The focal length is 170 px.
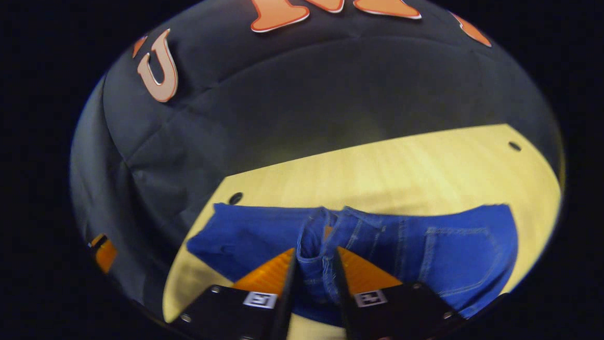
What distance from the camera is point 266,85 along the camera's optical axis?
0.349 meters

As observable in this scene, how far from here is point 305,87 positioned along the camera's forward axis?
13.57 inches

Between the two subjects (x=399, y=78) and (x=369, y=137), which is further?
(x=369, y=137)

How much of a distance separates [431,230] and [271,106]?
0.442 metres

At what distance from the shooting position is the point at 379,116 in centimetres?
37.9

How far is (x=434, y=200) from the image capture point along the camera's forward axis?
235mm

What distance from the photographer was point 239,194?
0.527 metres

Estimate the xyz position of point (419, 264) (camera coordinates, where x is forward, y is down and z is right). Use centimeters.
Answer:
(12.7, 12.3, 13.5)

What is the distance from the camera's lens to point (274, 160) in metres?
0.558

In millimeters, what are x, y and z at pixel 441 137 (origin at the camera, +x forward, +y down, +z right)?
(349, -115, 398)

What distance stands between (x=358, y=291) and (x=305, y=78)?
0.406 m

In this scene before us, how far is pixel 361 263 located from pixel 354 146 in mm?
424

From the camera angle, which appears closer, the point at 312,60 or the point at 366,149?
the point at 312,60

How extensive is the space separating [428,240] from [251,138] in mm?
512

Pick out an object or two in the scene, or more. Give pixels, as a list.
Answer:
- tabletop (514,146)

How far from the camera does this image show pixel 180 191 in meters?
0.665

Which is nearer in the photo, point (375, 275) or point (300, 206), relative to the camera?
point (375, 275)

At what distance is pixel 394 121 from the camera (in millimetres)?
381
